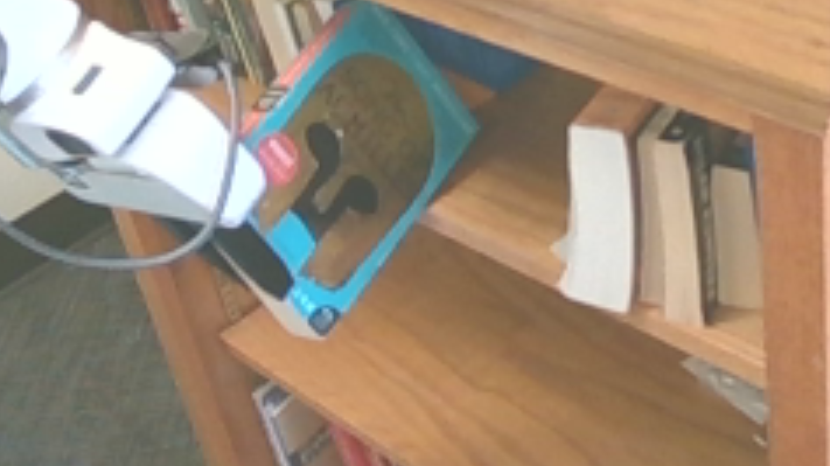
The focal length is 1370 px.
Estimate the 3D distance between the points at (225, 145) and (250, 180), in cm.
2.5
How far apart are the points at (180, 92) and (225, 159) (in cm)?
4.4
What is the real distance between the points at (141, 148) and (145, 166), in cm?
1.0
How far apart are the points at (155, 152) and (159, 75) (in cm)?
4.2
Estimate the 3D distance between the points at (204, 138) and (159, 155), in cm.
2.7
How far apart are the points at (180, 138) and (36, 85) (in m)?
0.083
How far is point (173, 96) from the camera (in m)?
0.748
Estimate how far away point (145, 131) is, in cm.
73.8
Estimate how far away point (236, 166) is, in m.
0.756
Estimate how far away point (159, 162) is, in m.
0.732
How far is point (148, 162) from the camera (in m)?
0.731
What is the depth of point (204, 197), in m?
0.745
